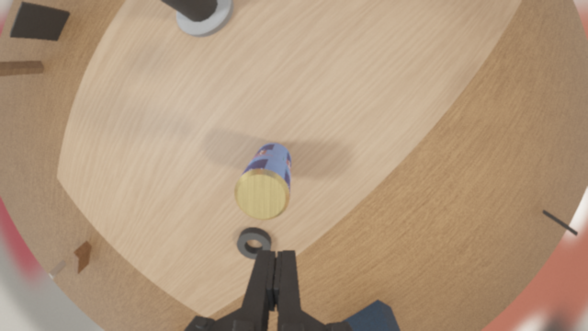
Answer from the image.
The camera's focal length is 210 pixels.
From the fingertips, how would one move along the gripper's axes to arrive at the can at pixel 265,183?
Left 17 millimetres / up 4 millimetres / forward 95 millimetres
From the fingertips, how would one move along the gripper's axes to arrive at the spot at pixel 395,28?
Right 166 millimetres / up 201 millimetres / forward 234 millimetres
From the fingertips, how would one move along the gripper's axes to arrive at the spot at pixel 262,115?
Left 38 millimetres / up 53 millimetres / forward 230 millimetres
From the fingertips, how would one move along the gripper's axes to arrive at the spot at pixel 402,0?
Right 185 millimetres / up 258 millimetres / forward 236 millimetres
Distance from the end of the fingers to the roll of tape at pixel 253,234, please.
About 255 millimetres
